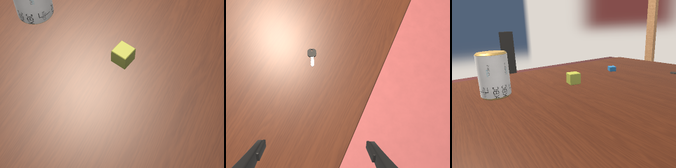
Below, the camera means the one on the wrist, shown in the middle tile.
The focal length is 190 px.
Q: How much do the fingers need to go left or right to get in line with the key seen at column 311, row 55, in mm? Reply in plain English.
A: Lining my fingers up with the key seen at column 311, row 55 takes a sideways move of 10 millimeters to the left.
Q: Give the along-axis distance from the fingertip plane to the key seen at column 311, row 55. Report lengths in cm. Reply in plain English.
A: The gripper's remaining advance to be level with the key seen at column 311, row 55 is 27.7 centimeters.
